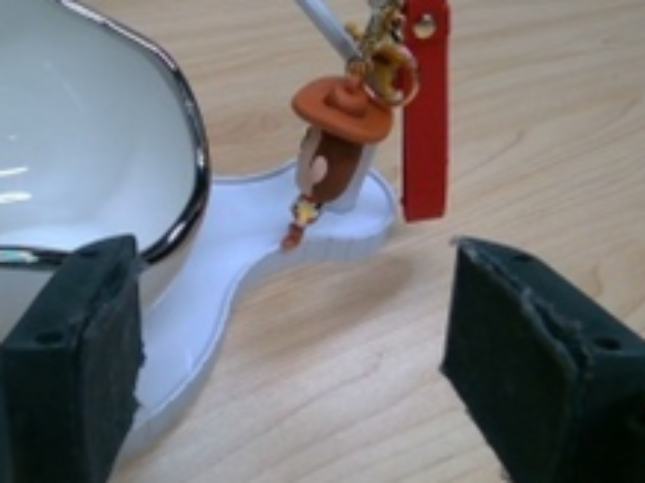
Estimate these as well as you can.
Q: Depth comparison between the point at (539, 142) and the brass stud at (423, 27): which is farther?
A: the point at (539, 142)
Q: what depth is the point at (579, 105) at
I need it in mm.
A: ~432 mm
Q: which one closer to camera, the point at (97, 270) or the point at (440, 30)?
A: the point at (97, 270)
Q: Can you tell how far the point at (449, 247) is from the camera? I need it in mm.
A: ~312 mm
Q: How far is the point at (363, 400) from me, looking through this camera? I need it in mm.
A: ~243 mm
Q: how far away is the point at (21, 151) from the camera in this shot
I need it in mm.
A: ~226 mm
